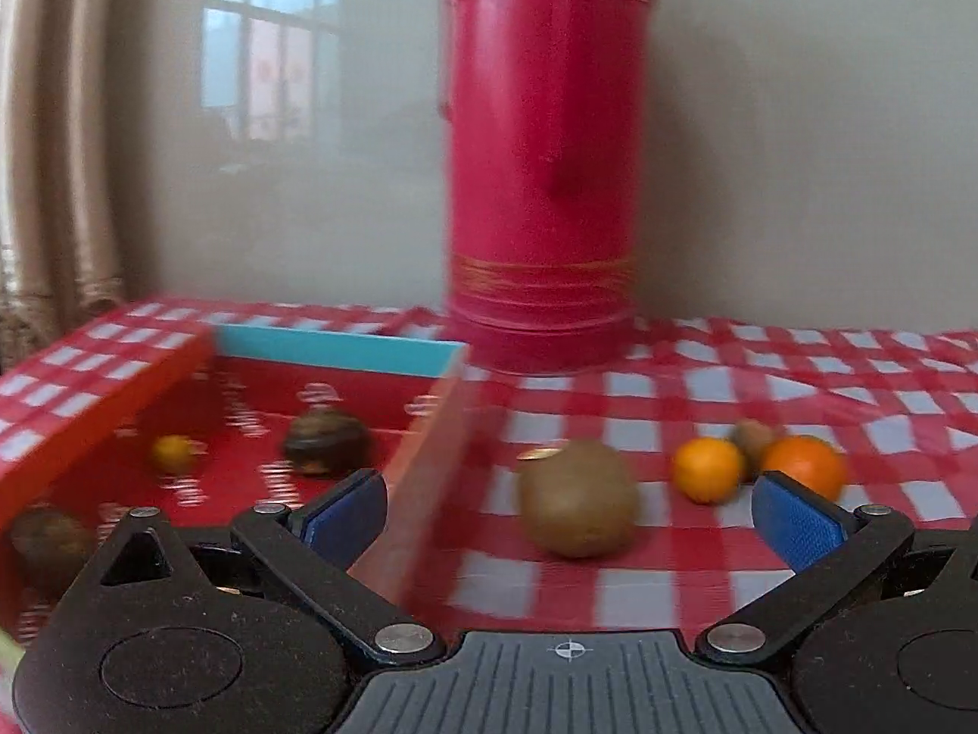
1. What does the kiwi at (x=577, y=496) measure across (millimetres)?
roughly 50 millimetres
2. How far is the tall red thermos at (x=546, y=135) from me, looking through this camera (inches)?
roughly 13.0 inches
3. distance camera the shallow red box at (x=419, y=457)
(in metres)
roughly 0.208 metres
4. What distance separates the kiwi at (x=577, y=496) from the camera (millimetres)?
roughly 215 millimetres
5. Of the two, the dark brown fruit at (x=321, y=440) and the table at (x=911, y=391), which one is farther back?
the table
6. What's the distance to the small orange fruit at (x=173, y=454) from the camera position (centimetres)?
roughly 23.7 centimetres
